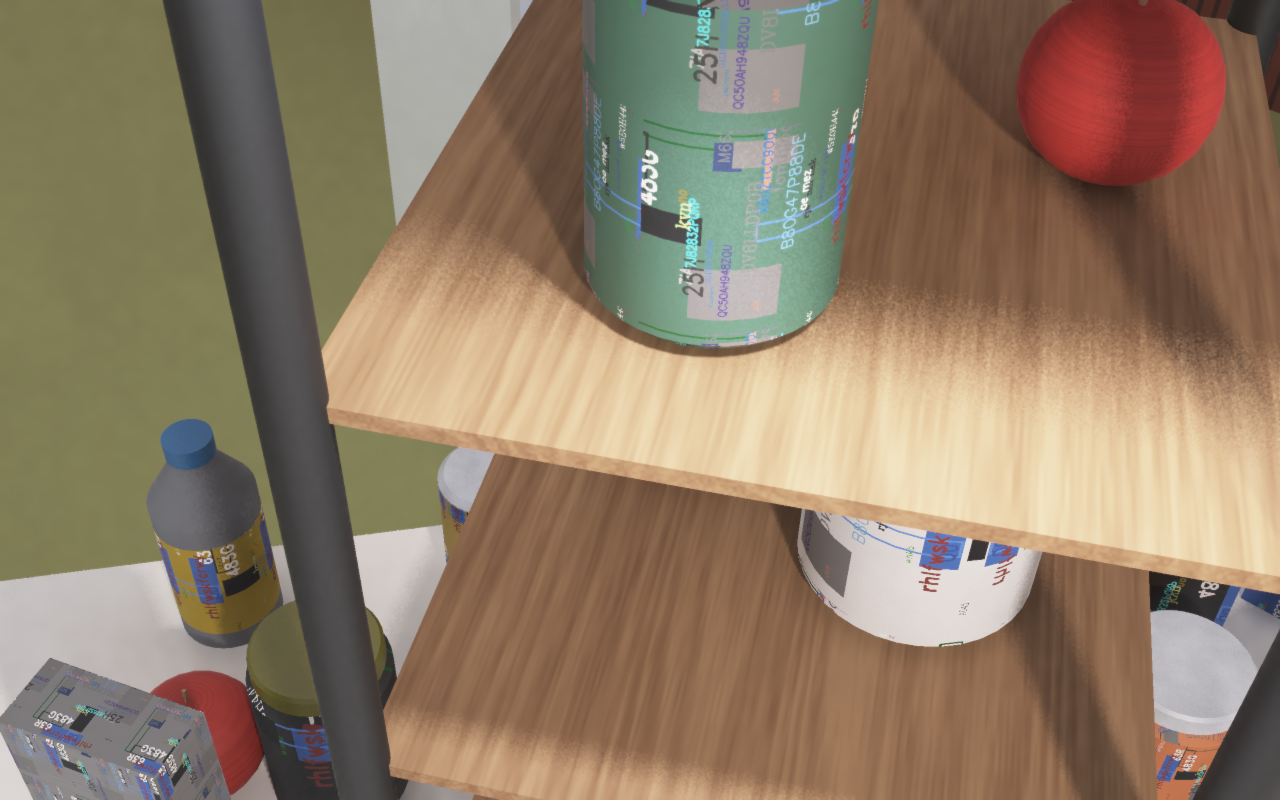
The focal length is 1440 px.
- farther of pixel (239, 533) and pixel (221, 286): pixel (221, 286)
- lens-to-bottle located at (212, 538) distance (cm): 86.8
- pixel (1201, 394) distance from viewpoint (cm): 38.5
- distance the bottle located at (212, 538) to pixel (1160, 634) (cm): 56.0
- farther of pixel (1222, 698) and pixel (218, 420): pixel (218, 420)
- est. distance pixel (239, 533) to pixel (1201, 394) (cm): 63.7
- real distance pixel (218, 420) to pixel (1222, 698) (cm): 191.2
